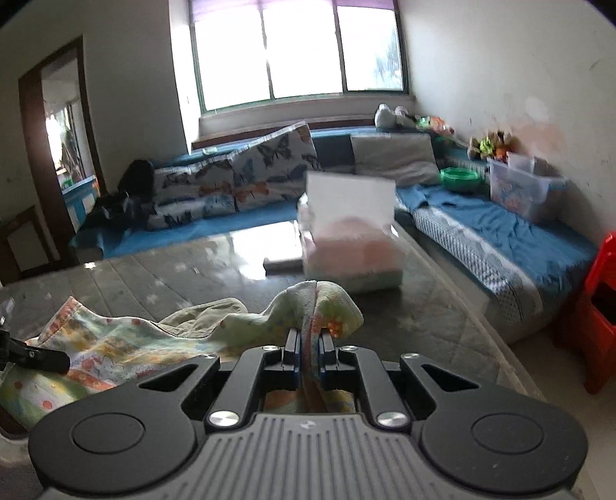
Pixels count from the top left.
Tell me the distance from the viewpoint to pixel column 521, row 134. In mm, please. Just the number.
1269
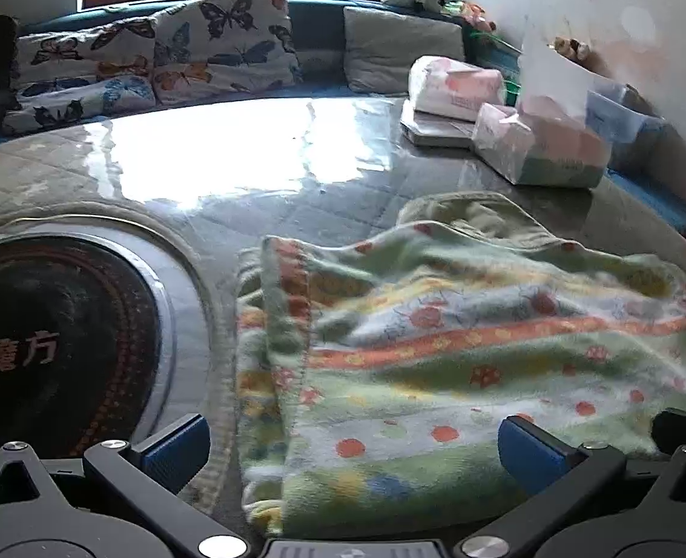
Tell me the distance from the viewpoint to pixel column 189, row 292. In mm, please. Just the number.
230
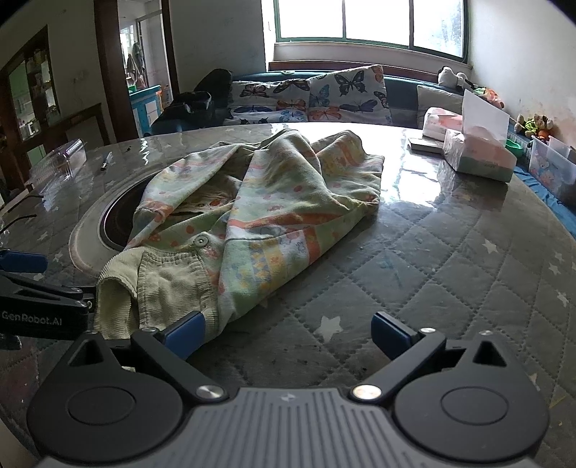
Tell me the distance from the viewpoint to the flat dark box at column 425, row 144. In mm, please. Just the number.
442
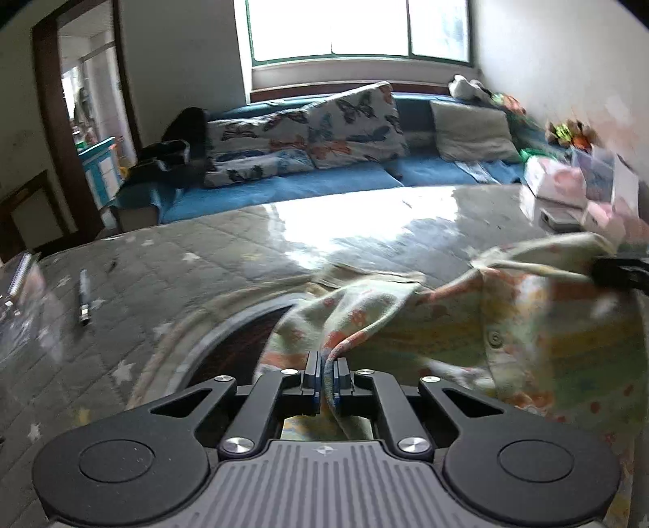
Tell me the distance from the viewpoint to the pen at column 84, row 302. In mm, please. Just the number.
280
